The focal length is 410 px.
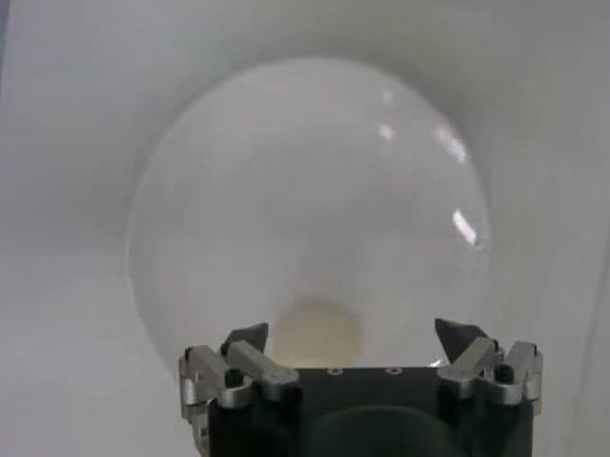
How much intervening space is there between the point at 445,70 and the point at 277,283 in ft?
0.831

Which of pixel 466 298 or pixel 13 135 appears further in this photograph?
pixel 466 298

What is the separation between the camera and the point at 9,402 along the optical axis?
32.8 cm

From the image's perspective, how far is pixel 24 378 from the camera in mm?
328

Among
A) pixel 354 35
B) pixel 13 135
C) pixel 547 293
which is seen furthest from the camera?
pixel 547 293

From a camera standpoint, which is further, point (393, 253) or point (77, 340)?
point (393, 253)

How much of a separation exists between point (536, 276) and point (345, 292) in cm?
21.6

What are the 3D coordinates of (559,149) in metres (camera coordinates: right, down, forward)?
(0.270, -0.084, 0.413)

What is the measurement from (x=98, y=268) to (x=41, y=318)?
0.056m

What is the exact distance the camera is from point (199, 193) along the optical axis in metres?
0.337

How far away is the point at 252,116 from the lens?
333mm

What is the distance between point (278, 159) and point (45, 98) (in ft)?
0.580

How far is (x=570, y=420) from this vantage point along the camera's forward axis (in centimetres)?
45.0

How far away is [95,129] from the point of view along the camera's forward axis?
1.066 ft

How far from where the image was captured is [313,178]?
1.175 ft

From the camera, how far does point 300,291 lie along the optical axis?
36.6 cm

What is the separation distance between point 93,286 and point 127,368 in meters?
0.073

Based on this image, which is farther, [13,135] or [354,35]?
[354,35]

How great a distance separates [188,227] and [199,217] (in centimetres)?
1.2

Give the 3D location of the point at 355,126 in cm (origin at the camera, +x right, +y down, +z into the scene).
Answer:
(4.5, -8.9, 35.6)

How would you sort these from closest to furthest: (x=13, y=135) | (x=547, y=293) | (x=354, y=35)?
(x=13, y=135), (x=354, y=35), (x=547, y=293)

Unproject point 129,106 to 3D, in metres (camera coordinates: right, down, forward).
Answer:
(-0.135, -0.095, 0.328)

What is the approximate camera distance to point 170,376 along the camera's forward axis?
1.142ft
